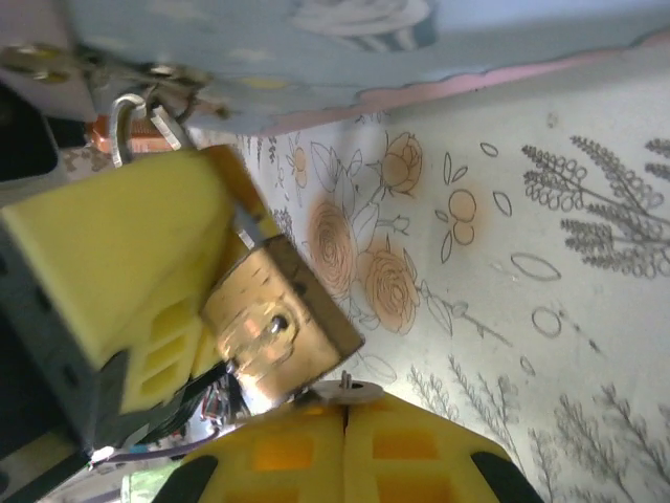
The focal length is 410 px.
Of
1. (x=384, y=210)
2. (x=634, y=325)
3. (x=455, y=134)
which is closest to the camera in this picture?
(x=634, y=325)

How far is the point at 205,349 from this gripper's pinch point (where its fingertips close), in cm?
3.7

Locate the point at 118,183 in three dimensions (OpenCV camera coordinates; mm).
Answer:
(-39, -12, 73)

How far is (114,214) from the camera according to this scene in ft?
0.236

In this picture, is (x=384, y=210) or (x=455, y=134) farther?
(x=384, y=210)

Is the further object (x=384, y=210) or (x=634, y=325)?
(x=384, y=210)

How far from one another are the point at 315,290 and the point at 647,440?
0.061 metres

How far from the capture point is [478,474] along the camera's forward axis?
5.7 cm

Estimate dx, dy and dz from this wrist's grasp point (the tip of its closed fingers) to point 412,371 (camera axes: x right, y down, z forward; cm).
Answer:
(2.2, 0.1, 3.1)

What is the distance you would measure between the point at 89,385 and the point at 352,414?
0.164 feet

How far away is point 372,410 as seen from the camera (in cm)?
7.9

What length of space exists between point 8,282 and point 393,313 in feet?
0.323

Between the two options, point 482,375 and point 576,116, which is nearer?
point 576,116

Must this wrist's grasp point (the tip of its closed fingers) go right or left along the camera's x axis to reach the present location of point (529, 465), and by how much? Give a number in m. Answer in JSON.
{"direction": "right", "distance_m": 0.041}

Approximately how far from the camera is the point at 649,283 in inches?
2.53

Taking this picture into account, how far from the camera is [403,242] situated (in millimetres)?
121

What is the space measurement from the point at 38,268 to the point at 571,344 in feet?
0.325

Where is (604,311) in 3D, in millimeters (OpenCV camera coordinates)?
(47, 11, 71)

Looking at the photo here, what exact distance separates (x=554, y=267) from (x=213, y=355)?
85 mm

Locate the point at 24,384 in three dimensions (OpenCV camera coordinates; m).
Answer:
(-0.083, 0.035, 0.106)

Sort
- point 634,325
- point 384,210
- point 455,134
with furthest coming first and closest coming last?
point 384,210 → point 455,134 → point 634,325

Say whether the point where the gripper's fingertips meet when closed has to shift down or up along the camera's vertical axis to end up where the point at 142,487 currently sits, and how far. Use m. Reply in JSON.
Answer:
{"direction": "down", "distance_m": 0.089}

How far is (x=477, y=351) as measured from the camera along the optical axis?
0.100 metres

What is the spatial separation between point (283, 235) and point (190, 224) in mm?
16

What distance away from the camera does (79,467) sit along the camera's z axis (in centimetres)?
11.4

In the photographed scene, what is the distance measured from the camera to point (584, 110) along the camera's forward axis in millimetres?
70

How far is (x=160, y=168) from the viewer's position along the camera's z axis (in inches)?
2.88
